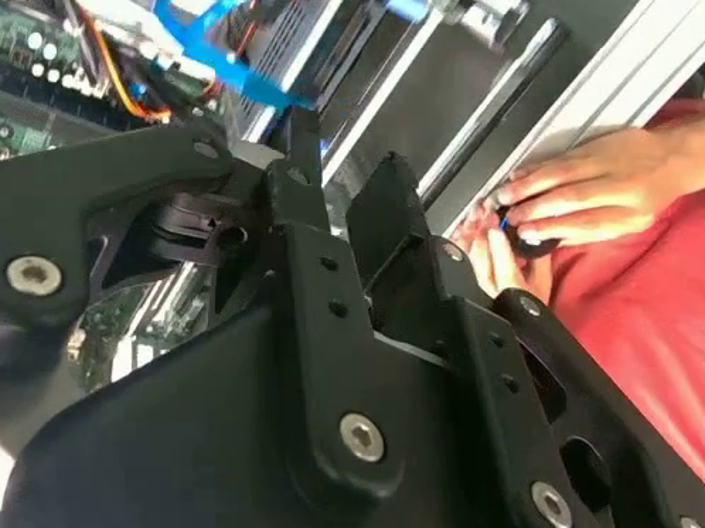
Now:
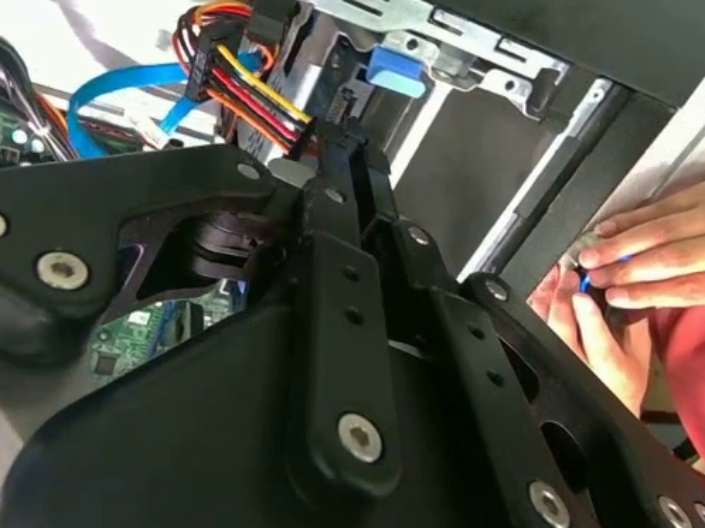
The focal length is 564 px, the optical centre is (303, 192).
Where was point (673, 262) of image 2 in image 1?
[571, 197]
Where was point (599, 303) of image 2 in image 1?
[511, 237]
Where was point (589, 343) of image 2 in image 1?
[502, 268]
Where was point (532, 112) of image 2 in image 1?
[496, 45]
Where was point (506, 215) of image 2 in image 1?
[469, 122]
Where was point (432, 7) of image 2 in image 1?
out of view
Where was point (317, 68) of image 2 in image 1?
out of view
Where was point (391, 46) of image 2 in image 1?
out of view
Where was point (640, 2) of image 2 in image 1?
out of view
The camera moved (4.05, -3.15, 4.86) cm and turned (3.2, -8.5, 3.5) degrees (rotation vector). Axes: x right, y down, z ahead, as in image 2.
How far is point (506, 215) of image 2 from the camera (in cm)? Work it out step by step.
Match in image 1: (469, 122)
Lens distortion: small
Without the rotation = (469, 122) rotated by (-3.2, 8.5, -3.5) degrees = (559, 138)
Shift in y = 138 − 215 = -77 px
Pixels from centre = 138 − 192 = -54 px
Depth = (focal length × move down − pixels from centre × move ahead) / shift = (564 × (-3.15) − (-54) × 4.86) / (-77) = (-1776.6 − (-262.44)) / (-77) = -1514.16 / (-77) = 19.7 cm
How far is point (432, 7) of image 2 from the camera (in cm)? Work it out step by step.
Match in image 1: out of view, so can't triangulate
Depth by eye ≈ 14.6 cm
